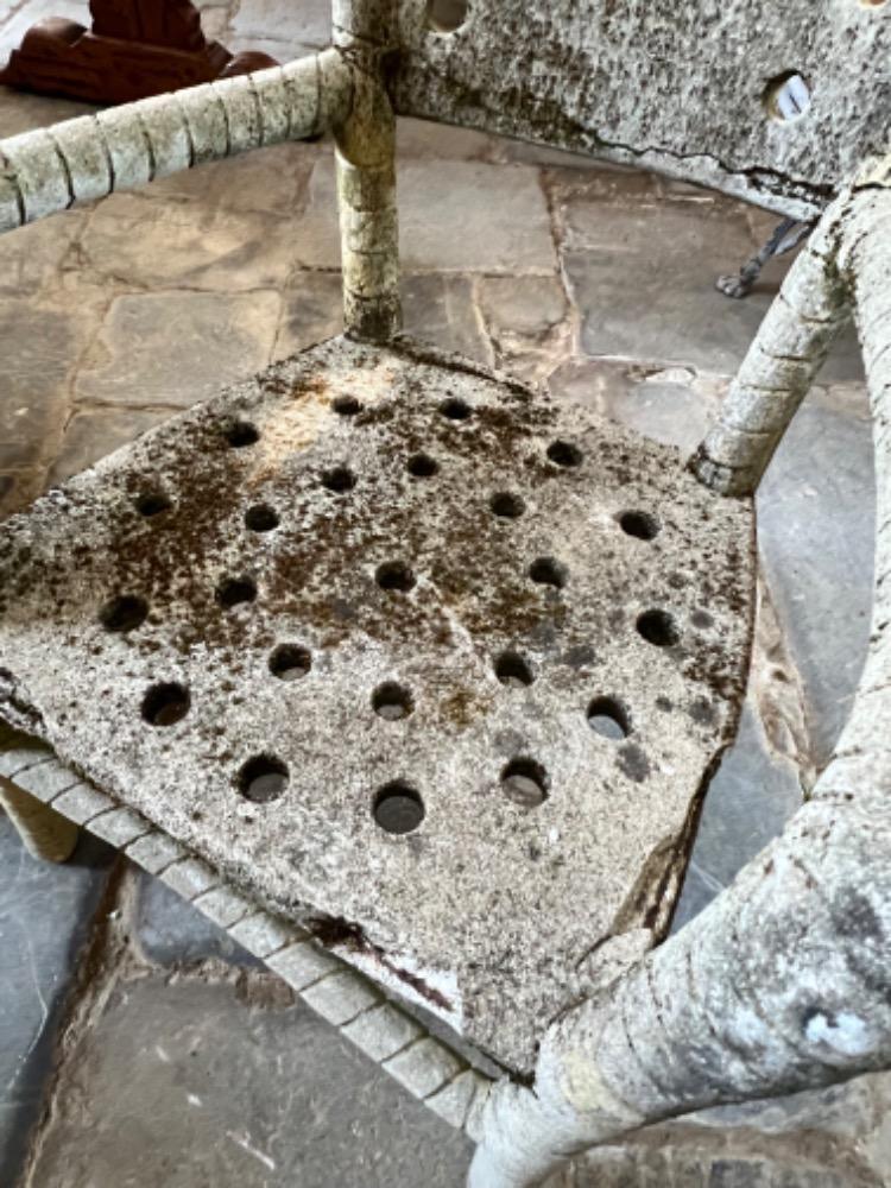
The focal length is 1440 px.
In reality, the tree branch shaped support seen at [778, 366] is 4.3 centimetres wide.
